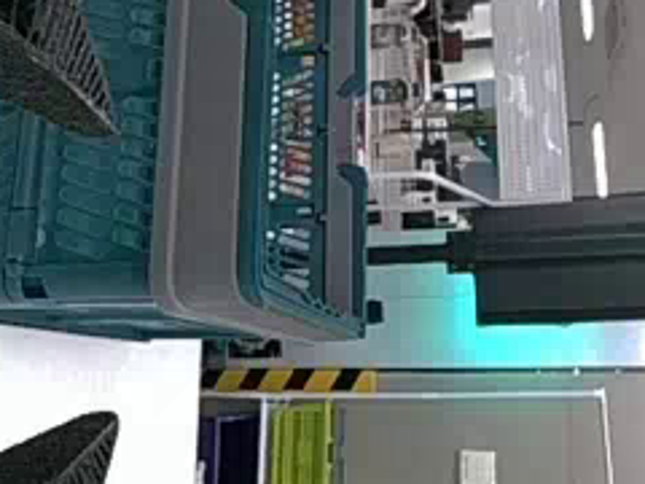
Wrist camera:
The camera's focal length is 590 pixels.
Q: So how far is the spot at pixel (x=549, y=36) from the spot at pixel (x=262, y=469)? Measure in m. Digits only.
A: 1.62
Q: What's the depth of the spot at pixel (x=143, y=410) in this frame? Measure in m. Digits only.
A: 0.63
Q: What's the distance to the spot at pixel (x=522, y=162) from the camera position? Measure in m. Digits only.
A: 1.67
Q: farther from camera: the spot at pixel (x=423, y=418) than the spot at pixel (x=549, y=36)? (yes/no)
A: Yes.
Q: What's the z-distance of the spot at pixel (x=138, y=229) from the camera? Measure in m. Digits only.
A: 0.32
